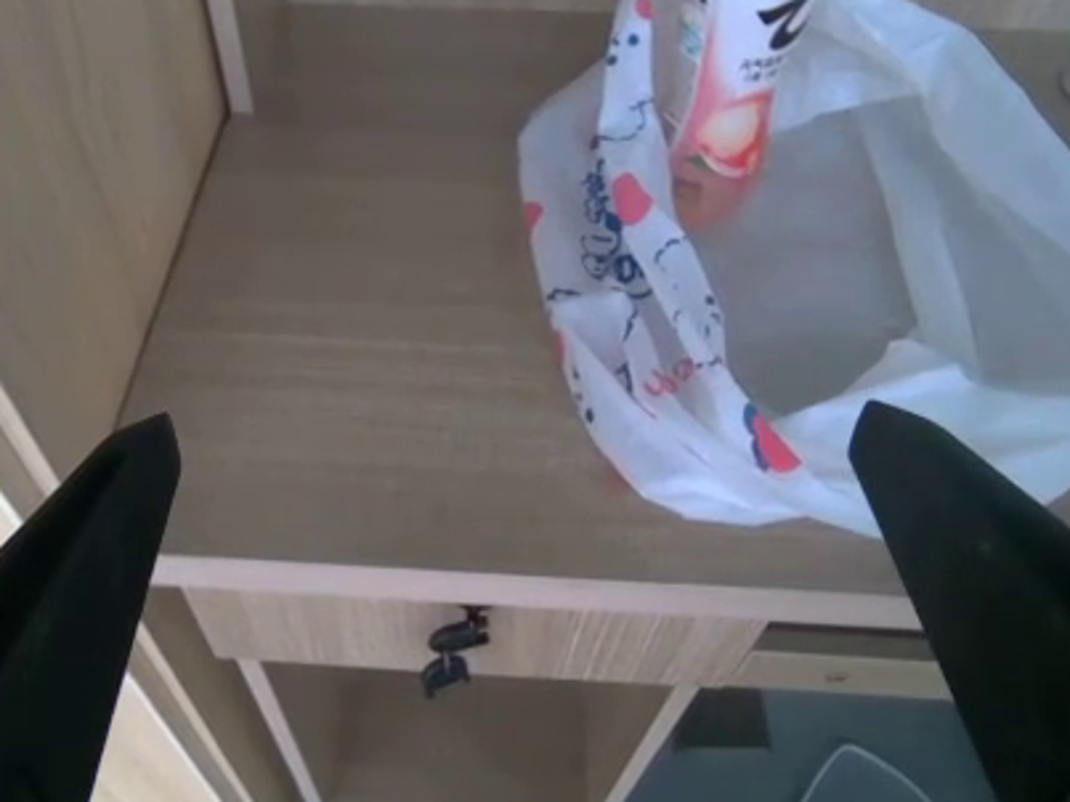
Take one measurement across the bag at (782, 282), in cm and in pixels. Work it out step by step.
Real size ≈ 26.2 cm
Edges: (584, 420), (1033, 109)
Apparent size = sqrt((1033 - 584)^2 + (420 - 109)^2) = 546 px
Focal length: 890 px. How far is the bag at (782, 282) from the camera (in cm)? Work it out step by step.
Distance = focal length * real size / apparent size = 890 * 26.2 / 546 = 42.7 cm
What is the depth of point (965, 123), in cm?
43.3
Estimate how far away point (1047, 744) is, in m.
0.090
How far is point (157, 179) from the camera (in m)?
0.444
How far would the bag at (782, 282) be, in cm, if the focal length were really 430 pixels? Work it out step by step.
Distance = focal length * real size / apparent size = 430 * 26.2 / 546 = 20.6 cm
